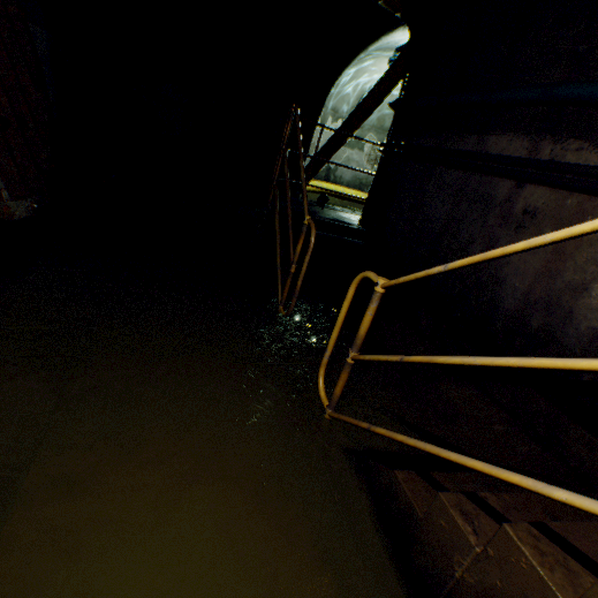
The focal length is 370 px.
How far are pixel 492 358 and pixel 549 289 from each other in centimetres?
177

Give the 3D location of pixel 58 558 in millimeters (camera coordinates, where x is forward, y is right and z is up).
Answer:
(1450, -1012, -1086)

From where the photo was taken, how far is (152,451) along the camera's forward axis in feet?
6.79

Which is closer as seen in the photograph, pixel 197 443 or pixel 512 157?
pixel 197 443

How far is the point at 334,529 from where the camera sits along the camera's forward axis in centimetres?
200

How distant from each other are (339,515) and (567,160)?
2.88m

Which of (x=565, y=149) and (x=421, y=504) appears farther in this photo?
(x=565, y=149)

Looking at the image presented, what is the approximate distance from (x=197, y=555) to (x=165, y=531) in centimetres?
19

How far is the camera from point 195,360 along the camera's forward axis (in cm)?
300

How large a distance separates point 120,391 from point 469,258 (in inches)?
88.1

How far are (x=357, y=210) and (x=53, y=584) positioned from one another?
1492cm

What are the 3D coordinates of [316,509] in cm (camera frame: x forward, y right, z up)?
(207, 9, -119)

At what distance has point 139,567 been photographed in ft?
4.99

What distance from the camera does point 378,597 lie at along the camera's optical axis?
172 cm

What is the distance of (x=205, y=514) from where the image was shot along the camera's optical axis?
1.83 meters

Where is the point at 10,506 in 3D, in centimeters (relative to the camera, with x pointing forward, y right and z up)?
(152, -128, -92)

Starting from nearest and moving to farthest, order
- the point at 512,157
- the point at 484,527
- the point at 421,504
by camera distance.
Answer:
the point at 484,527 < the point at 421,504 < the point at 512,157

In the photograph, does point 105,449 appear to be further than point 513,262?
No

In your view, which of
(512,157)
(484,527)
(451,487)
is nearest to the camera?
(484,527)

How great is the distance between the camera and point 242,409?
8.63 feet

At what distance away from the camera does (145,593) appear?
1.44m

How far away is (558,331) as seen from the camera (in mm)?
2691

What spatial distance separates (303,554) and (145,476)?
35.7 inches
